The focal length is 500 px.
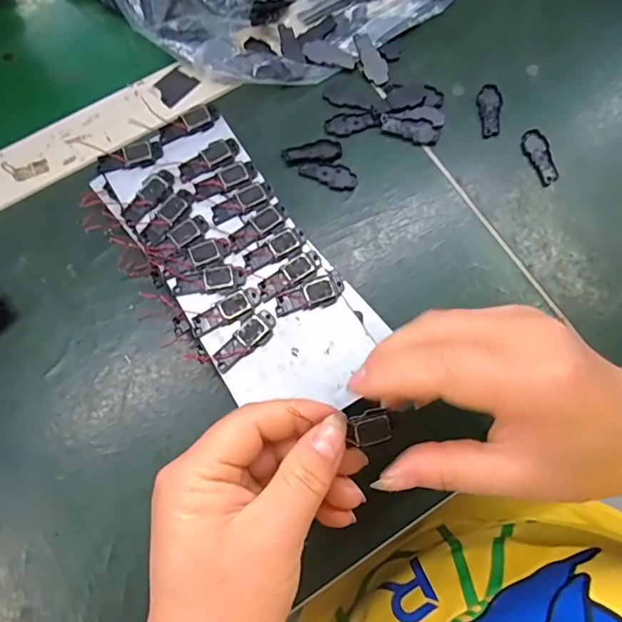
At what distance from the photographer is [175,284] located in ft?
0.908

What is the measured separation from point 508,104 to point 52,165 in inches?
12.24

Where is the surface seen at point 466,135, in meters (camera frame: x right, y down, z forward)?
(0.105, -0.119, 0.337)

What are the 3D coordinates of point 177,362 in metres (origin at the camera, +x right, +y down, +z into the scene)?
(-0.079, 0.030, 0.293)

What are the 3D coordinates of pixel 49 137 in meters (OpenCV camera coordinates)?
(-0.174, -0.116, 0.330)

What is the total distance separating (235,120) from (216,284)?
0.420 ft

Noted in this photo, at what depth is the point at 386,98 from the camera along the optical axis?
0.339 meters

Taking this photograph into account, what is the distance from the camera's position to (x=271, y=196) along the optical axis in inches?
11.42

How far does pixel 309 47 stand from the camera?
346mm

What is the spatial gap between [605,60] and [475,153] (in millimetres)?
128

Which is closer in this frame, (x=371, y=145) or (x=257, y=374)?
(x=257, y=374)

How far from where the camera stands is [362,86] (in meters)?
0.344

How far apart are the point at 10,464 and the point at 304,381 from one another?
17.0cm

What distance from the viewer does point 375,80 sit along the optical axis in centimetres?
34.5

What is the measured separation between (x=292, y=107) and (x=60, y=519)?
0.944 feet

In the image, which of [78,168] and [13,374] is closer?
[13,374]

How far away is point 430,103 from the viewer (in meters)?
0.340

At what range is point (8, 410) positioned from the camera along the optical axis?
28.5 cm

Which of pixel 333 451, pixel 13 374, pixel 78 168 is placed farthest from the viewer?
pixel 78 168

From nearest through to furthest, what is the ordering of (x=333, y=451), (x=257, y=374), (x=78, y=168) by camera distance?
(x=333, y=451) < (x=257, y=374) < (x=78, y=168)

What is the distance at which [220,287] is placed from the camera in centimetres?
27.3

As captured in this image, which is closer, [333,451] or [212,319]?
[333,451]

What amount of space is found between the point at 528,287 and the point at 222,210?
19.1cm
